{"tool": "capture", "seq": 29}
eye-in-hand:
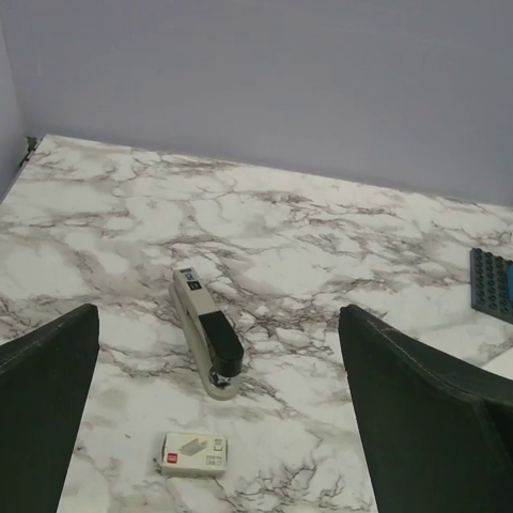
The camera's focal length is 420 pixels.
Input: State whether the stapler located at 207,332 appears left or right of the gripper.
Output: left
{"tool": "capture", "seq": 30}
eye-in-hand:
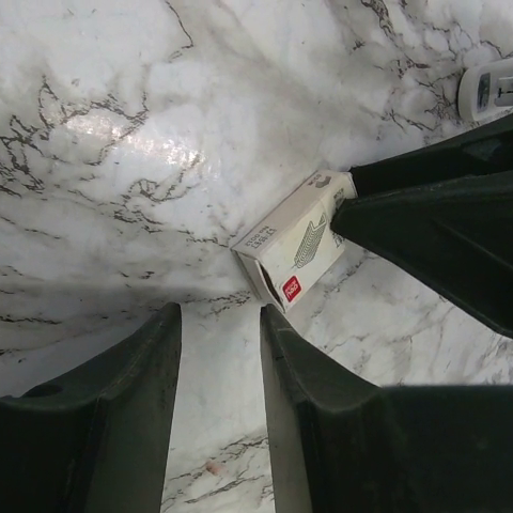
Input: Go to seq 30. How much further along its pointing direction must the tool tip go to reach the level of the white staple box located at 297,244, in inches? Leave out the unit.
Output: 1
